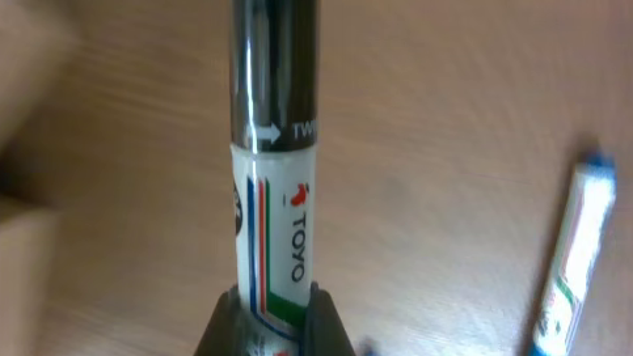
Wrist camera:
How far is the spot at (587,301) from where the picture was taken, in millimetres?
I'd say 258 millimetres.
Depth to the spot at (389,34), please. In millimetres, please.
239 millimetres, roughly.
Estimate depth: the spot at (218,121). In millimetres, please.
The depth is 254 millimetres.
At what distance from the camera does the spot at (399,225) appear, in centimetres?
Estimated at 25.8 centimetres.
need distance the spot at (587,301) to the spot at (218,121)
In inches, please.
They're about 9.3 inches apart.
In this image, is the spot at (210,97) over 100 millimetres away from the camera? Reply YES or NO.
YES
